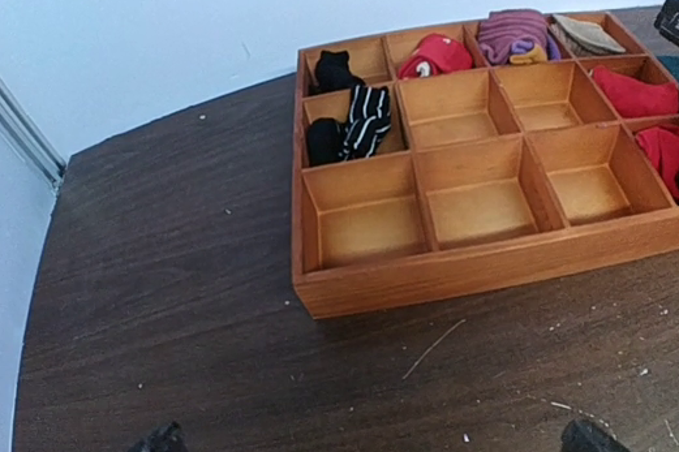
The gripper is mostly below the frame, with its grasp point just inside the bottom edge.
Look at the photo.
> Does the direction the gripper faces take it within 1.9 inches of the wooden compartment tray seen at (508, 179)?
No.
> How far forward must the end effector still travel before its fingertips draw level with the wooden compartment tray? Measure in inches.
9.9 inches.
